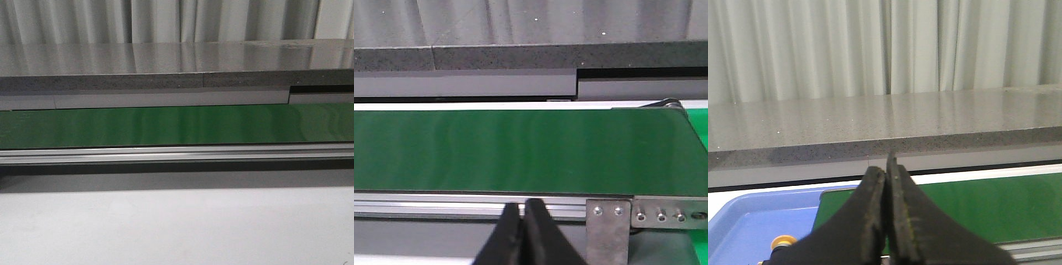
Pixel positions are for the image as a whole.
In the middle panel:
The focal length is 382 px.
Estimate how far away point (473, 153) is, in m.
0.357
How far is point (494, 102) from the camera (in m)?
0.639
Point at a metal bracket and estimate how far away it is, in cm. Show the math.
Location: (609, 231)
Edges: (586, 232), (629, 233)
Span in the image = √((629 - 586)² + (233 - 232)²) = 43 px
Actual span ≈ 3.3 cm
Distance = focal length · actual span / span in the image = 382 · 3.3 / 43 = 29.3 cm
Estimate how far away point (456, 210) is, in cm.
31.0
